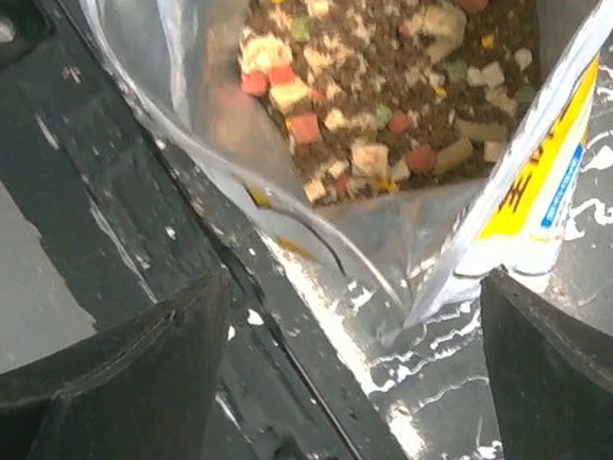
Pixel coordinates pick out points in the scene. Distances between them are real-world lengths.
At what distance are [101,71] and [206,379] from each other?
411 mm

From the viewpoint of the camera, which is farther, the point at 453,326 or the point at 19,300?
the point at 19,300

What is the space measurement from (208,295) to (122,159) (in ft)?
1.22

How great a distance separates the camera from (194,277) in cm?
46.5

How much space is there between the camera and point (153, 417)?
9.5cm

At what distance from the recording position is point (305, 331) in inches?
17.82

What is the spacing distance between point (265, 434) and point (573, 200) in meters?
0.30

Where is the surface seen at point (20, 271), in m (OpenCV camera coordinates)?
(-0.231, 0.033, 0.483)

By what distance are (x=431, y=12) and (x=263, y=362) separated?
0.29 m

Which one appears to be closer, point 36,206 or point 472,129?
point 472,129

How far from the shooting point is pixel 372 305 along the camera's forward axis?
44.2 cm

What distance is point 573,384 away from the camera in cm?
8.0

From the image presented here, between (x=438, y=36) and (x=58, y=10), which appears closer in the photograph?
(x=438, y=36)

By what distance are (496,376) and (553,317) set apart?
0.03m

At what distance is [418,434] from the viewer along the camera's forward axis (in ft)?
1.44

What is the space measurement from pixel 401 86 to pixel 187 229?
223 millimetres

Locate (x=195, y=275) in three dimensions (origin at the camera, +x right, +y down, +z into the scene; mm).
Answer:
(-87, 36, 465)

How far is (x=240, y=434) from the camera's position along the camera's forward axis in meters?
0.46

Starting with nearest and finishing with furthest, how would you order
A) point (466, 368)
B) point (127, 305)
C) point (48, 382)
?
point (48, 382)
point (466, 368)
point (127, 305)

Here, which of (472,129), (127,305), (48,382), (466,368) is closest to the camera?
(48,382)

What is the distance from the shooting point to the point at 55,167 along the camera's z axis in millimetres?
476

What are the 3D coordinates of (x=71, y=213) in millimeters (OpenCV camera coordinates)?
(-189, -14, 475)

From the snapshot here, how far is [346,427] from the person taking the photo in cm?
45.0
